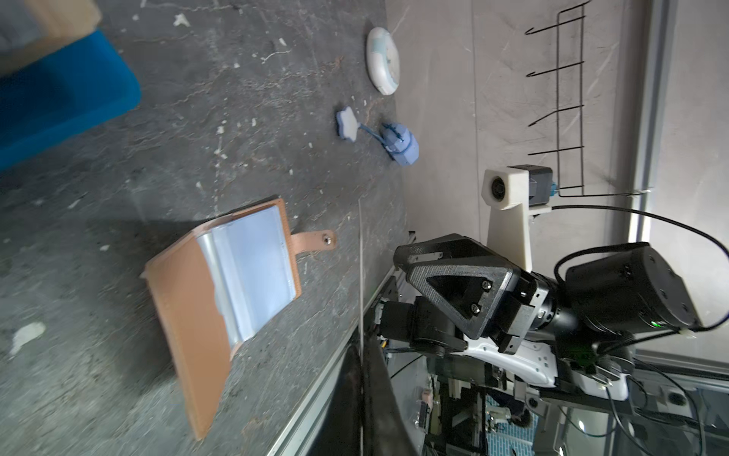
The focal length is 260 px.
Tell me the distance from the camera to the spot at pixel x=299, y=178. In centimeters, please. ~29.9 centimeters
Tell me the distance from the camera to the spot at pixel x=221, y=338. In centimeters, please. ~18.6 centimeters
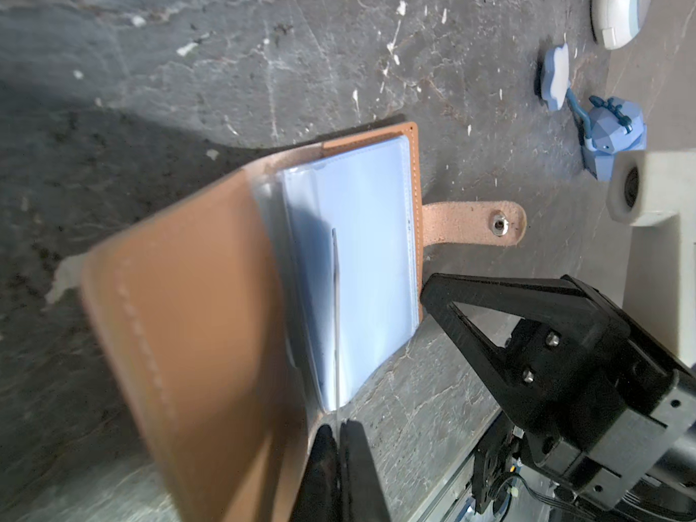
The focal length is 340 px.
Tell me the distance from the camera to the spot at pixel x=86, y=314. In centimeters, please. ~8.4 centimeters
Tell me the distance from the camera to the spot at pixel x=82, y=51. In centimeters, please. ~7.5 centimeters
